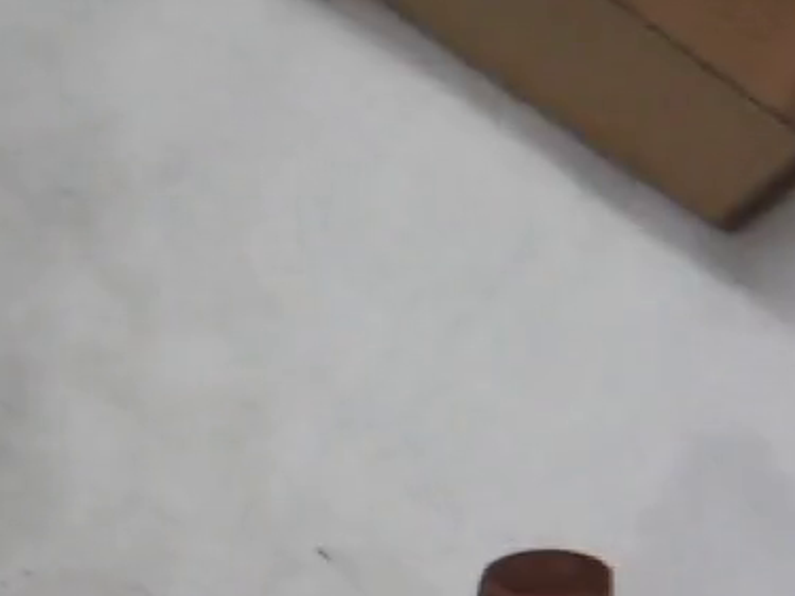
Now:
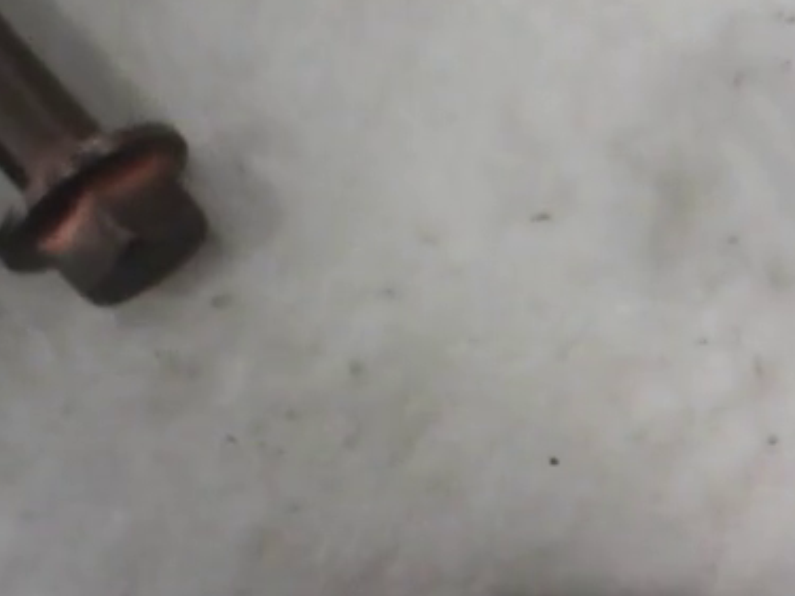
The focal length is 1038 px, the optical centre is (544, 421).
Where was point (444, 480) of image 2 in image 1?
out of view
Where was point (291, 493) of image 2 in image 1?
out of view
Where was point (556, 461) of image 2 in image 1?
out of view
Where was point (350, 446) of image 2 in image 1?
out of view
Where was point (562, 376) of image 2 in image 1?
out of view
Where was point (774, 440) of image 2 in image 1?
out of view
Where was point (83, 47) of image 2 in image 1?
out of view
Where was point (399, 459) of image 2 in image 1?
out of view
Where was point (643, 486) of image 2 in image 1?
out of view
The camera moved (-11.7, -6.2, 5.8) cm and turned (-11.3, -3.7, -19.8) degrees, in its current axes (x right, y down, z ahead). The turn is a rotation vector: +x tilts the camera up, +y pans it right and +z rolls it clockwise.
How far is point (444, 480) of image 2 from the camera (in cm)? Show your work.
Same point in image 1: out of view, so can't triangulate
Depth ≈ 11.5 cm
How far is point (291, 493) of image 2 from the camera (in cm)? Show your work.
Same point in image 1: out of view, so can't triangulate
Depth ≈ 11.5 cm
